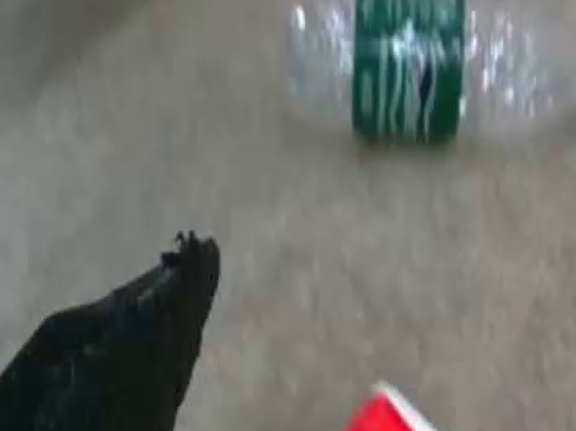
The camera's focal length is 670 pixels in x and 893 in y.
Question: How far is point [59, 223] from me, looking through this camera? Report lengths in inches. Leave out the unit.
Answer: 15.1

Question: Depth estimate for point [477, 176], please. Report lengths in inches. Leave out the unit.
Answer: 13.9

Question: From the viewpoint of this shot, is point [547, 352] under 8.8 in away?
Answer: no

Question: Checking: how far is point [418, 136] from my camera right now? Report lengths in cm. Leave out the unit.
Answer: 34.7

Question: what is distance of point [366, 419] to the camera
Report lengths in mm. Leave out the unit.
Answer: 272

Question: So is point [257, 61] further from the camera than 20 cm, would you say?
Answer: yes

